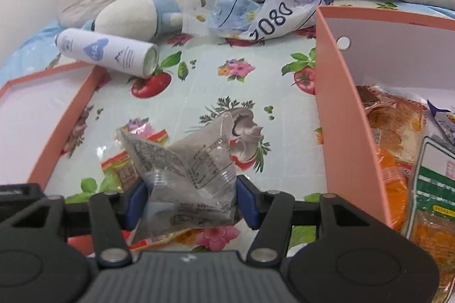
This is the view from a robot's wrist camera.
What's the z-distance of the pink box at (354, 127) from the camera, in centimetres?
It's roughly 13.6 cm from the lens.
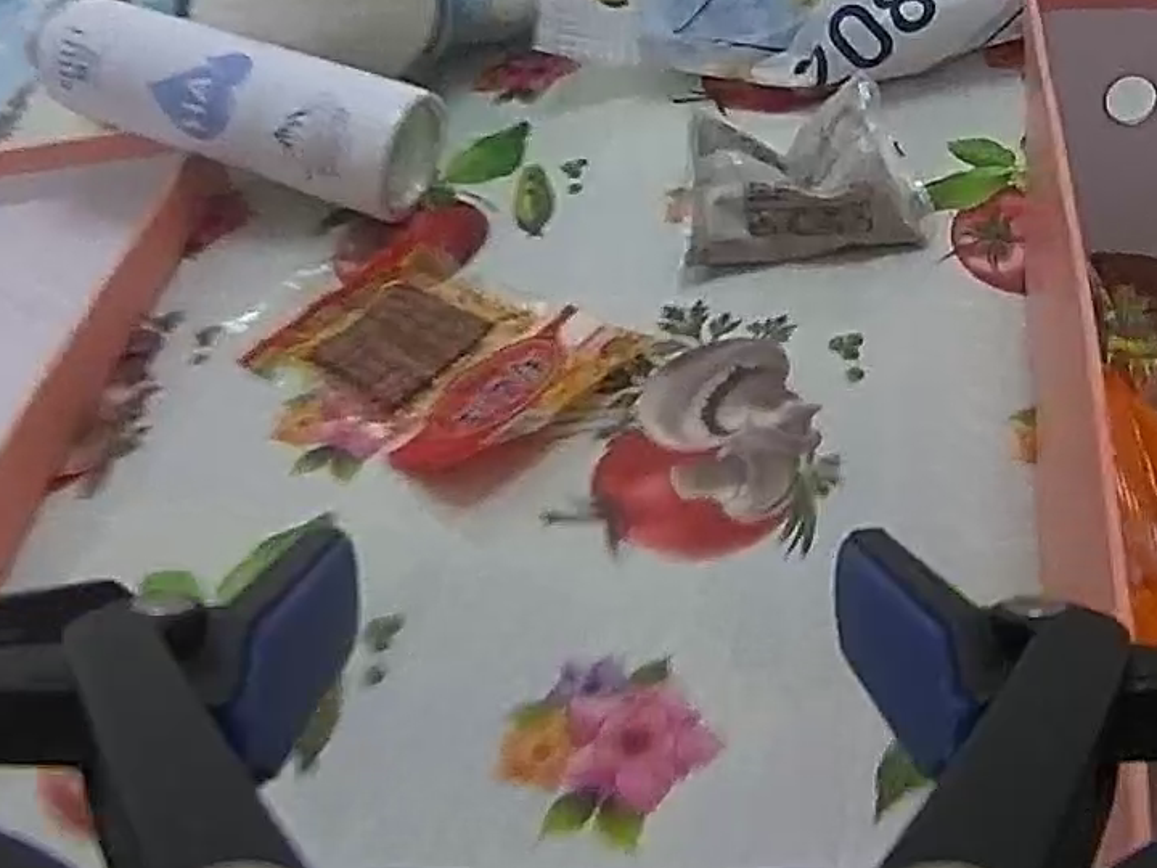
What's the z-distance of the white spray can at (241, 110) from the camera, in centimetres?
It's roughly 49.2 cm from the lens.
